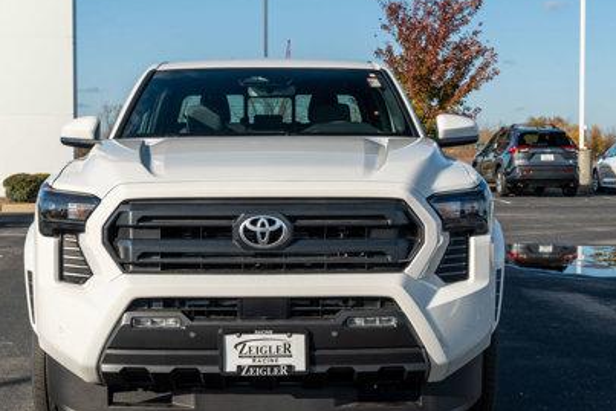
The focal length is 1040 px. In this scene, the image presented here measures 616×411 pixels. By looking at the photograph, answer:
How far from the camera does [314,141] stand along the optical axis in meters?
5.00

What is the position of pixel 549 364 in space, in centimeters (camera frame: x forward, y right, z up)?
(641, 147, -97)

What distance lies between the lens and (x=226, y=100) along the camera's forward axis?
231 inches

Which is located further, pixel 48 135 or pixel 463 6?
pixel 463 6

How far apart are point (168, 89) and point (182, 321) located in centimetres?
233

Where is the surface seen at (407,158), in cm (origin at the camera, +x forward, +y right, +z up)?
(447, 42, 20)

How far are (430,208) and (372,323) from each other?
51cm

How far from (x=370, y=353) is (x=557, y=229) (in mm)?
12588

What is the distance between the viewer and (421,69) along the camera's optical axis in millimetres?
33796

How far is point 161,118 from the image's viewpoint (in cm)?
573

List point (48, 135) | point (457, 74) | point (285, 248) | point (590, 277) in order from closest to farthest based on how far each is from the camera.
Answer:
point (285, 248) < point (590, 277) < point (48, 135) < point (457, 74)

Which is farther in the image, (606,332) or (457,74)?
(457,74)

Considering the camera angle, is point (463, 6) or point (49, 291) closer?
point (49, 291)

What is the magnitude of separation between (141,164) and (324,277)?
93 cm

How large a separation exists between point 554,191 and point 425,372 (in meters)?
25.2

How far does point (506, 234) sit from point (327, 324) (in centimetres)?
1191

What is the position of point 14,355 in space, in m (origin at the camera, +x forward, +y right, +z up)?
(6.74, -1.91, -0.97)

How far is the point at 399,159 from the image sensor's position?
4418 millimetres

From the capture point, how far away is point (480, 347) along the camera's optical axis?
4228 mm

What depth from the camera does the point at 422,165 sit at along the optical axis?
171 inches

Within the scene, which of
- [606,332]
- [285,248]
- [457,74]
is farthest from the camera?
[457,74]

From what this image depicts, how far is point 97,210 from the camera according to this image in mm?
4053

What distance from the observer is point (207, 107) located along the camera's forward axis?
581 cm
